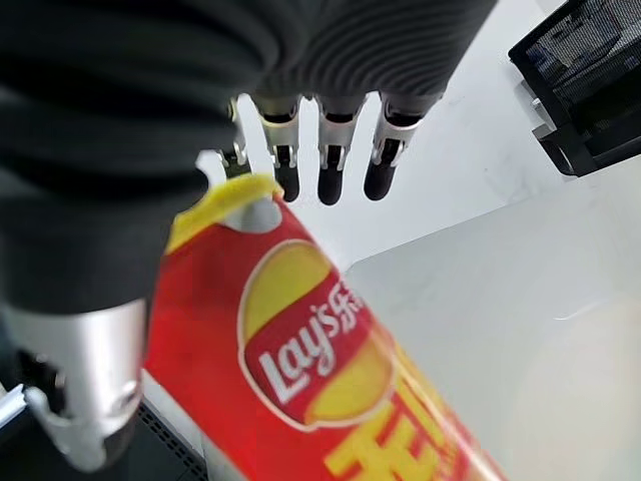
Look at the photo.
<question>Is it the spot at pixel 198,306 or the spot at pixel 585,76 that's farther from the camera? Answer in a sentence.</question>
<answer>Out of the spot at pixel 198,306 and the spot at pixel 585,76, the one further from the camera is the spot at pixel 585,76.</answer>
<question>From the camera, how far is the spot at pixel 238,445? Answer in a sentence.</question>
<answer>The estimated depth of the spot at pixel 238,445 from the camera is 0.085 m.</answer>
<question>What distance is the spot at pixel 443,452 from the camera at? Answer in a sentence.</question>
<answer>From the viewpoint of this photo, the spot at pixel 443,452 is 0.093 m away.</answer>
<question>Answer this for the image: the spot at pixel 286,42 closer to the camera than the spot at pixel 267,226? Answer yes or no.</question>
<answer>yes</answer>
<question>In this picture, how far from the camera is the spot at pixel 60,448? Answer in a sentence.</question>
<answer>The camera sees the spot at pixel 60,448 at a depth of 0.071 m.</answer>
